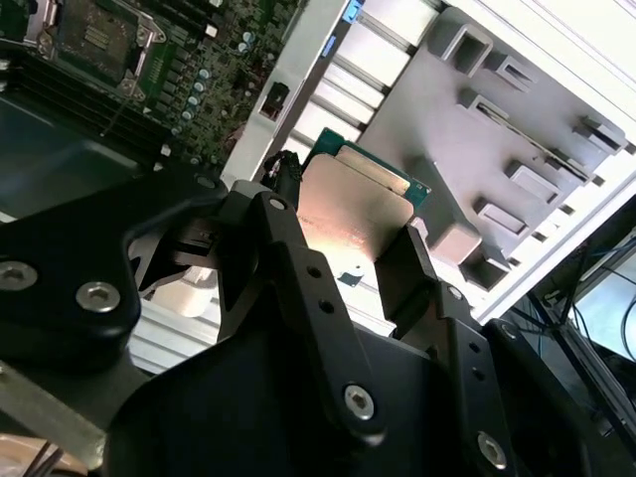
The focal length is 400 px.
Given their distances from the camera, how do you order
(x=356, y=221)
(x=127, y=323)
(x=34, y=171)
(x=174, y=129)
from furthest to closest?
(x=174, y=129) > (x=34, y=171) > (x=356, y=221) > (x=127, y=323)

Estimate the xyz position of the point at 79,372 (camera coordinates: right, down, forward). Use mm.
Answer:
(-38, 22, 63)

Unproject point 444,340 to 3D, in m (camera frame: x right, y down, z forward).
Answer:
(0.032, 0.026, 0.097)

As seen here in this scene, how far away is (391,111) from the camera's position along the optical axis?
368mm

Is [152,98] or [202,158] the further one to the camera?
[202,158]

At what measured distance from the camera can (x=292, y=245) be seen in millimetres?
93

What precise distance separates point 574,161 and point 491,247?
0.385 feet

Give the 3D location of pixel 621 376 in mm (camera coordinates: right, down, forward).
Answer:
(1329, 613, 1696)

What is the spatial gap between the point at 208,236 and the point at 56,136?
333 millimetres

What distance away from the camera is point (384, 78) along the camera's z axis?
357 mm

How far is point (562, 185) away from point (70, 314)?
447 millimetres

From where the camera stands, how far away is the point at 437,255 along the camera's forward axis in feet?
0.92

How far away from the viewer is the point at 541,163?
38.6 cm

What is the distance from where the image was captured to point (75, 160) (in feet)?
1.12

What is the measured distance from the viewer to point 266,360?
0.07m

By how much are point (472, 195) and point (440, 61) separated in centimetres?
13.8

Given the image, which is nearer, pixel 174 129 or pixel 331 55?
pixel 331 55

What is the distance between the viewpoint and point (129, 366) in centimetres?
6.8

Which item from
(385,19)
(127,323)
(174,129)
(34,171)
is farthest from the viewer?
(174,129)

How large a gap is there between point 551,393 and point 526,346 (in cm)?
1.8

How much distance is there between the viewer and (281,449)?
0.06 metres

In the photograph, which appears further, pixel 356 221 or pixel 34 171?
pixel 34 171

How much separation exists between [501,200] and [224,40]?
12.12 inches
